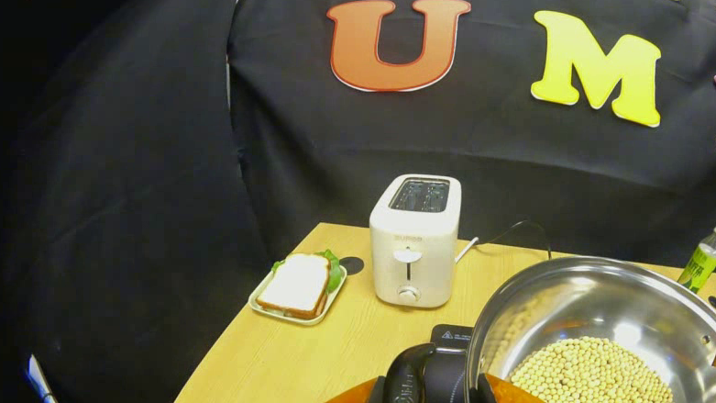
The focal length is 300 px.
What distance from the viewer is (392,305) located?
1.354 ft

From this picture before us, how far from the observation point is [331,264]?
1.556 ft

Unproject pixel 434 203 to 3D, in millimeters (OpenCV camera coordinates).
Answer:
(109, 2, 413)

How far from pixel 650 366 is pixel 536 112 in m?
0.580

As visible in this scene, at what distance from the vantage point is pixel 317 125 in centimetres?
65.8

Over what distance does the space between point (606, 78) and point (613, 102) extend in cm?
6.8

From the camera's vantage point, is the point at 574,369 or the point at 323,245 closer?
the point at 574,369

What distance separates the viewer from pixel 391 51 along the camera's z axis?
1.845ft

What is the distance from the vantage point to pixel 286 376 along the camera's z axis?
297 mm

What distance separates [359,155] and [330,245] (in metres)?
0.234

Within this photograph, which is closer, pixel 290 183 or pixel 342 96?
pixel 342 96

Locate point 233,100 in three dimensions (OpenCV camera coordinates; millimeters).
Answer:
(-342, -308, 682)

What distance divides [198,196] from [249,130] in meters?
0.217

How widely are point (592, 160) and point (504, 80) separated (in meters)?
0.287

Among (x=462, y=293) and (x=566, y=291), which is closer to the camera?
(x=566, y=291)

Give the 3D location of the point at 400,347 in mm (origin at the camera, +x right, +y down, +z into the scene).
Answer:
(46, 212, 332)

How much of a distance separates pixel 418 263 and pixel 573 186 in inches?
18.23

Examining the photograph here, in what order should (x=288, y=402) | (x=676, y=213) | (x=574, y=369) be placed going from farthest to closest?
1. (x=676, y=213)
2. (x=288, y=402)
3. (x=574, y=369)

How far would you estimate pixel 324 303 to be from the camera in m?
0.408

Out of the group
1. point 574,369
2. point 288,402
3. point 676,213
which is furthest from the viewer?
point 676,213

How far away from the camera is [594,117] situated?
475 millimetres

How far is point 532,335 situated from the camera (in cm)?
18.5

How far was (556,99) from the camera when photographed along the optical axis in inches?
19.63
